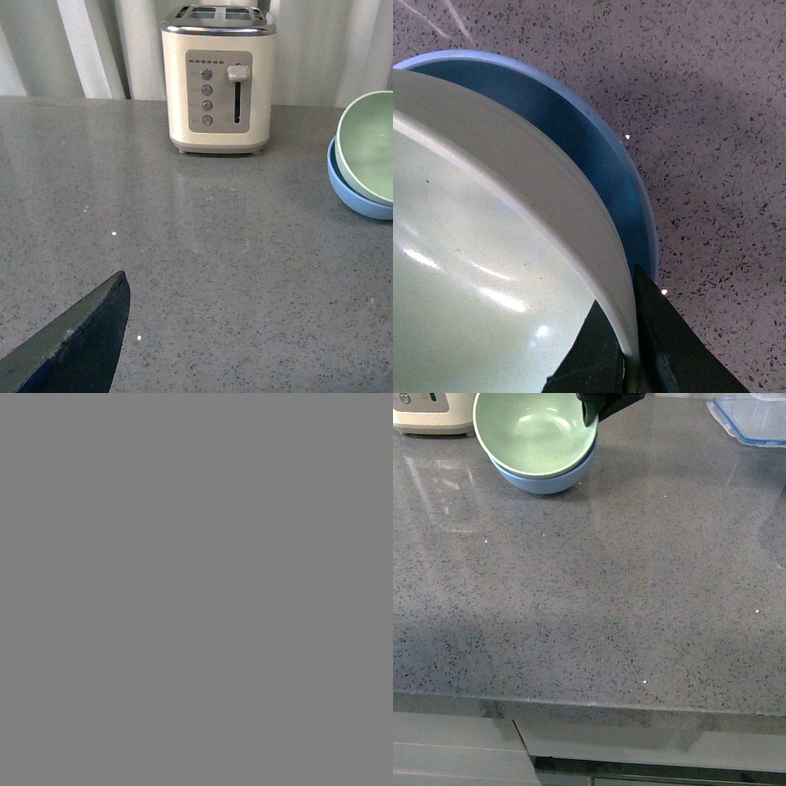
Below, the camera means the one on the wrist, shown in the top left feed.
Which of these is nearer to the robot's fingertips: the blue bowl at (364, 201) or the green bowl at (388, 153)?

The blue bowl is nearest.

